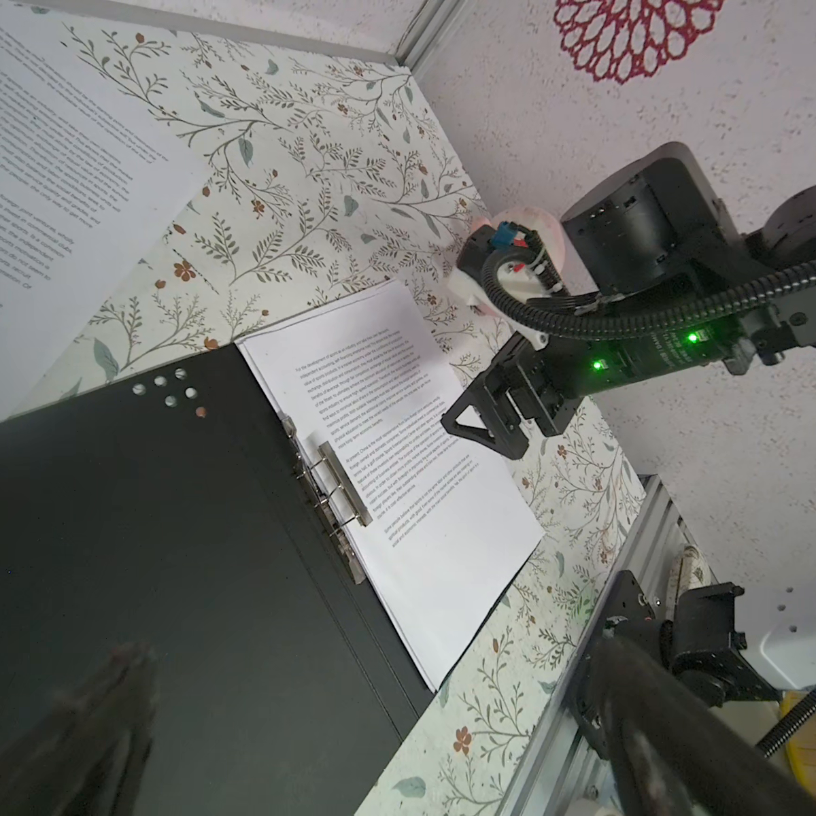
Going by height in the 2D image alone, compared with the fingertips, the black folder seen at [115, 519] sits higher.
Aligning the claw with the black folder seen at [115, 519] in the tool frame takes 15.9 cm left and 9.4 cm down.
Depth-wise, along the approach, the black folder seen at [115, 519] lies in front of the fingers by 15.8 cm.
